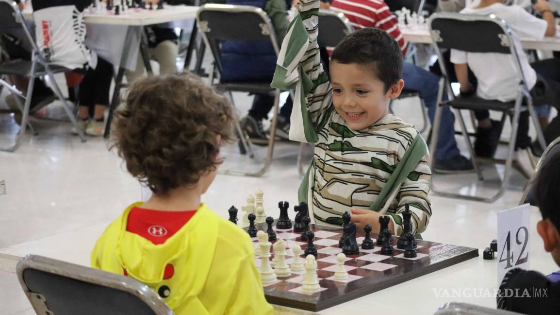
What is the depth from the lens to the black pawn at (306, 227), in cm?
276.4
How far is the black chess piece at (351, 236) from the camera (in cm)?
266.2
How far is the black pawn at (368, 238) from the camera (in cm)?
269.0
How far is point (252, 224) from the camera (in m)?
2.808
